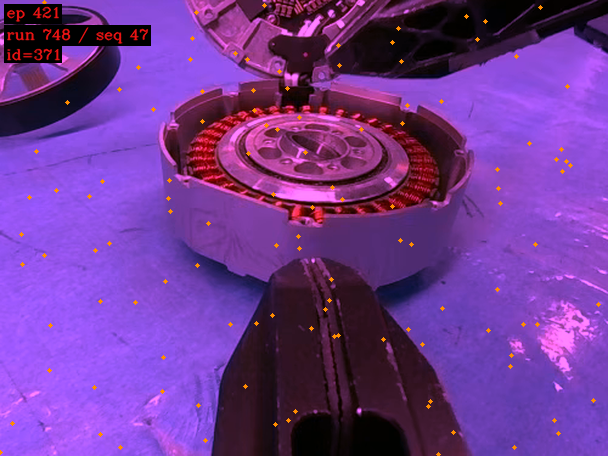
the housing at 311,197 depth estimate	5.2 inches
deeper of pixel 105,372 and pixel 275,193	pixel 275,193
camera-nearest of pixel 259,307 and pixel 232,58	pixel 259,307
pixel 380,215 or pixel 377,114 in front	pixel 380,215
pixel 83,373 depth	4.3 inches
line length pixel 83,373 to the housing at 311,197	2.9 inches
